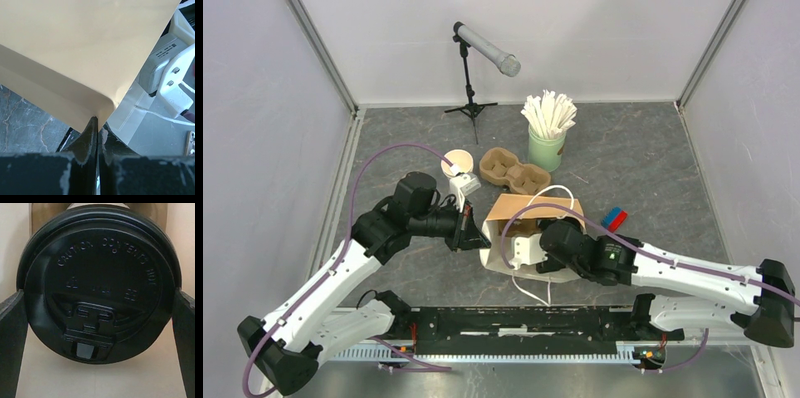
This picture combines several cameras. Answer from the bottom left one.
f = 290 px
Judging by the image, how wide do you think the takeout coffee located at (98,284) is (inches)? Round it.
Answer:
Around 3in across.
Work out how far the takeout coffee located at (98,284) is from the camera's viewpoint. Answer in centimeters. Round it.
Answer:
I'd say 14cm.
